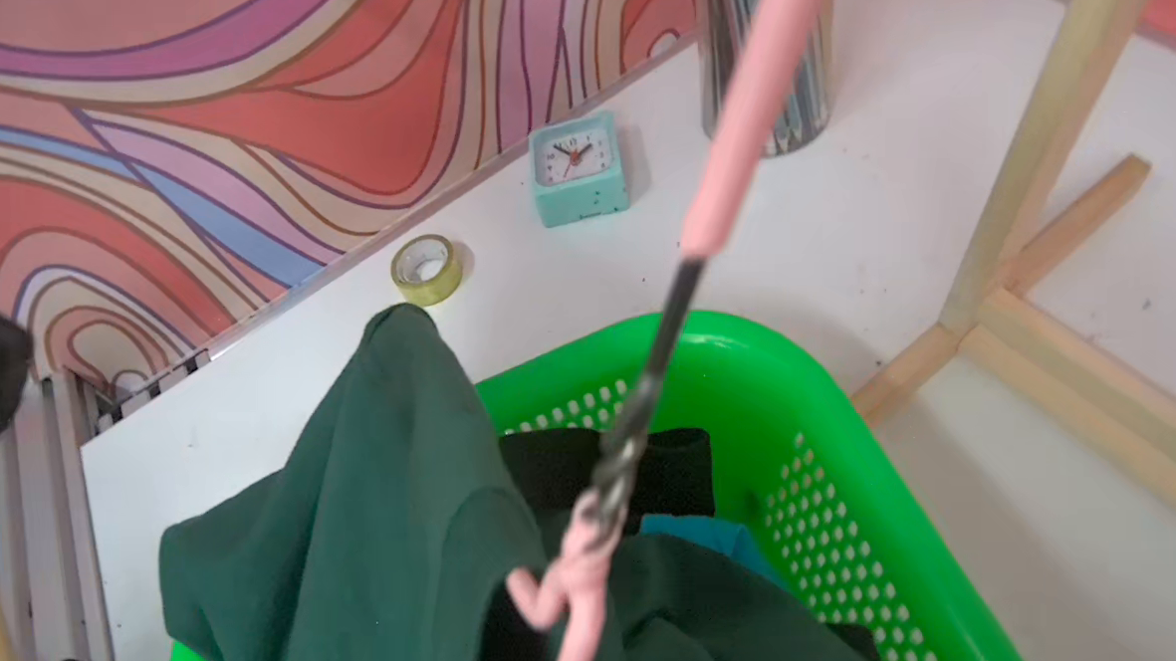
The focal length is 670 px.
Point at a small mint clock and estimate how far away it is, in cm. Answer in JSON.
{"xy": [581, 175], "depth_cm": 42.7}
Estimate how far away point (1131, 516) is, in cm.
29.1
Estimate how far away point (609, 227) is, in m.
0.44
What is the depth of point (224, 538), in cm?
25.8
